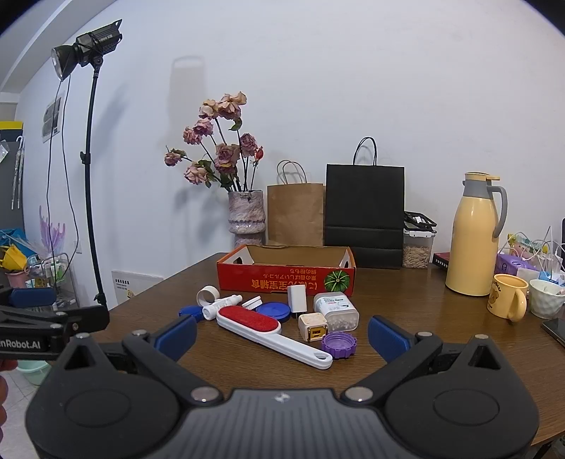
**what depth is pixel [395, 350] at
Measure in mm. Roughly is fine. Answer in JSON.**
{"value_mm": 100}

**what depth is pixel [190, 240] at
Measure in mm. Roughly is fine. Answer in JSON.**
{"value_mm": 1110}

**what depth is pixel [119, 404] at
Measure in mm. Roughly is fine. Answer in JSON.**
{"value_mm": 44}

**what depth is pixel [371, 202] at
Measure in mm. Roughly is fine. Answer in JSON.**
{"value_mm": 777}

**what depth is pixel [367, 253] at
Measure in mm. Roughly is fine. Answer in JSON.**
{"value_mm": 810}

